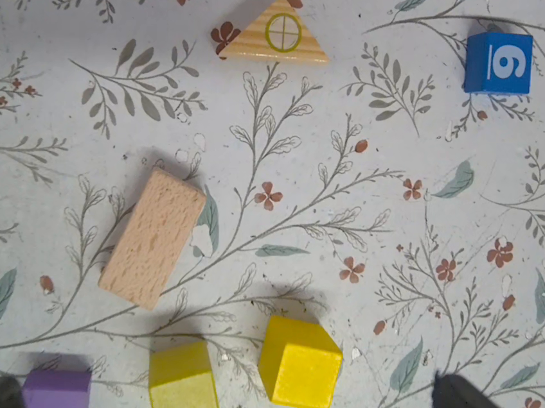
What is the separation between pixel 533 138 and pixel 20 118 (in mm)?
285

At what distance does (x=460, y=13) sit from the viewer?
0.246m

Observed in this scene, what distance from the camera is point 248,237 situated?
0.236m

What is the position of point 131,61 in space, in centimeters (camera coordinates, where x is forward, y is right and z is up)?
(20.6, -7.1, 6.7)

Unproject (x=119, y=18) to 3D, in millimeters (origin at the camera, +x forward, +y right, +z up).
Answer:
(201, -77, 86)

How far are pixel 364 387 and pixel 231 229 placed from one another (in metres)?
0.118

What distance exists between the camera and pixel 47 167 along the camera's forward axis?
0.205m

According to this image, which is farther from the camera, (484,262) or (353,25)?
(484,262)

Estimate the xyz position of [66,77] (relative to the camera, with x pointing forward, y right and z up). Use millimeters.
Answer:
(200, -102, 58)

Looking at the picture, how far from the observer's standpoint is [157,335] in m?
0.232

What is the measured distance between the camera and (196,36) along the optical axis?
0.212m

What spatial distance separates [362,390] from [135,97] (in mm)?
199

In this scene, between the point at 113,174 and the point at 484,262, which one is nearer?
the point at 113,174

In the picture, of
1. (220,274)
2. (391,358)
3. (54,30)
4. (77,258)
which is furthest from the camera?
(391,358)

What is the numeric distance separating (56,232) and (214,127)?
93 millimetres

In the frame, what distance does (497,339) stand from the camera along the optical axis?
28.4 centimetres

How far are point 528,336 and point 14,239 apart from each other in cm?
29.9

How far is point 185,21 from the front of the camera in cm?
21.0

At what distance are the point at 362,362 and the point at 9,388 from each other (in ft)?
0.685

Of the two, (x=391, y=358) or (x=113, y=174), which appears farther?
(x=391, y=358)

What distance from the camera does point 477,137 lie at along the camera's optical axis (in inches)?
10.26

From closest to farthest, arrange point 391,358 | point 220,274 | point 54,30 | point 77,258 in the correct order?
point 54,30 < point 77,258 < point 220,274 < point 391,358

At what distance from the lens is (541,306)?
289 millimetres
